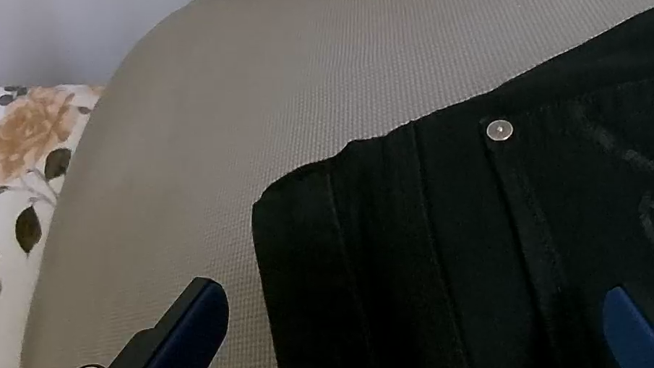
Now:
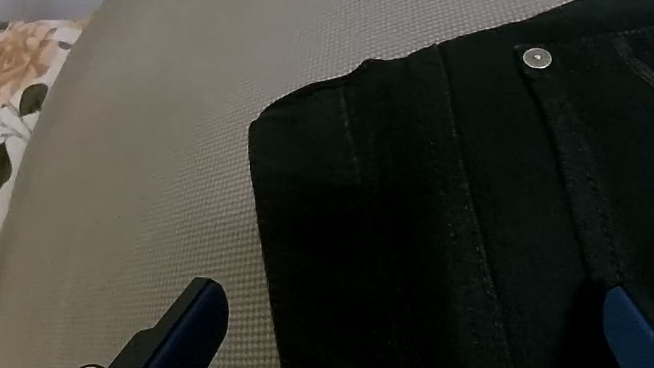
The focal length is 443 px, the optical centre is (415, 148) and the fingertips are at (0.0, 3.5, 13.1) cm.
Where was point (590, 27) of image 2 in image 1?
[549, 95]
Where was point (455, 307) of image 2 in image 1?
[428, 363]
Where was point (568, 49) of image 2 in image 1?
[527, 120]
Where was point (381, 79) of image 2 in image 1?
[363, 161]
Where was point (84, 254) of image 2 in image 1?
[114, 317]
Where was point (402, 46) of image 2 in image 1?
[384, 118]
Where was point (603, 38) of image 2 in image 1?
[560, 105]
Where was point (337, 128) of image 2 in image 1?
[325, 212]
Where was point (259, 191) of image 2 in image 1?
[261, 265]
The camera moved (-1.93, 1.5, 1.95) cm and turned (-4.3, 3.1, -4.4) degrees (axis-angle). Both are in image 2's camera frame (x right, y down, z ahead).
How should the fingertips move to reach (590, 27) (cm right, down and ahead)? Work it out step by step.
Match in image 1: (549, 95)
Lens distortion: too large to triangulate
Estimated depth ≈ 15.5 cm
Right of the camera ≈ 6.7 cm
Down from the camera ≈ -4.6 cm
From the fingertips = (right, down, depth) - fingertips = (6.7, -4.6, 15.5) - (0.0, 3.5, 13.1) = (6.7, -8.1, 2.4) cm
Would the fingertips close on that exact spot? no
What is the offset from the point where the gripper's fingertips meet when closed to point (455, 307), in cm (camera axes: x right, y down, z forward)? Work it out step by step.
Match in image 1: (428, 363)
Lens distortion: large, but it has little effect on this depth
With the camera's turn undone = (428, 363) rotated by (4.3, -3.1, 4.4) degrees = (389, 323)
Shift in x = 389 - 455 = -66 px
Pixels from centre = 389 - 415 = -26 px
Depth = (focal length × move right - pixels from centre × move ahead) / shift = (443 × (-1.93) - (-26) × 1.95) / (-66) = (-854.99 - (-50.7)) / (-66) = -804.29 / (-66) = 12.2 cm
Right of the camera ≈ 1.2 cm
Down from the camera ≈ 4.6 cm
From the fingertips = (right, down, depth) - fingertips = (1.2, 4.6, 12.2) - (0.0, 3.5, 13.1) = (1.2, 1.1, -0.9) cm
Would the fingertips close on that exact spot? yes
